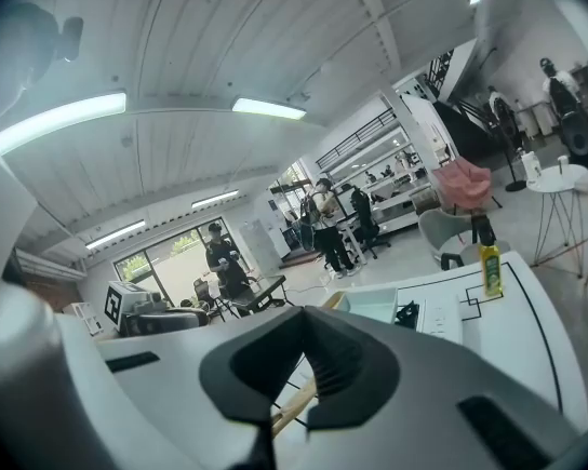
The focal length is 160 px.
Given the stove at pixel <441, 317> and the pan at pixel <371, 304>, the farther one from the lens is the pan.
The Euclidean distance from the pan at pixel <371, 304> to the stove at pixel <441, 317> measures 0.17 meters.
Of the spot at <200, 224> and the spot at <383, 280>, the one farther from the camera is the spot at <200, 224>.
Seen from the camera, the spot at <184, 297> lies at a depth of 3.89 meters.
